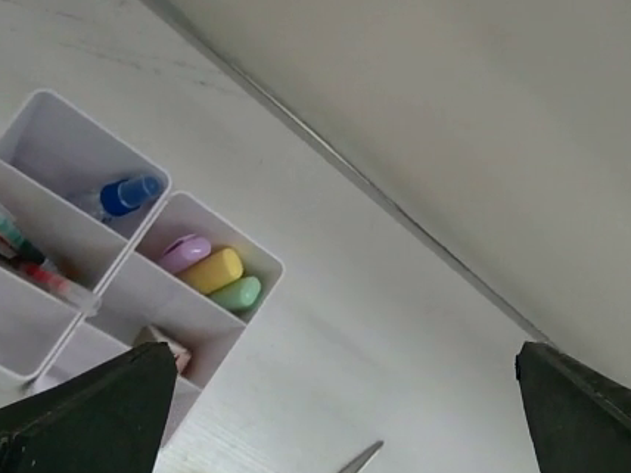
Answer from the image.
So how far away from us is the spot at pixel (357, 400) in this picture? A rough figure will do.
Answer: 23 in
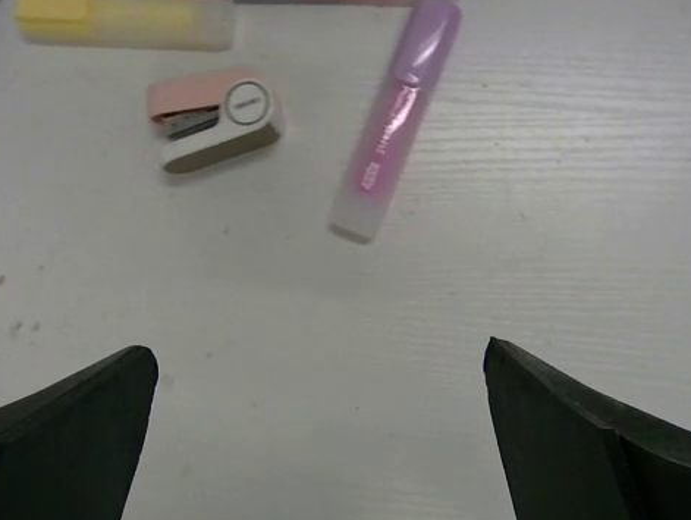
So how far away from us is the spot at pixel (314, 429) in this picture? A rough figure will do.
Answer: 11 in
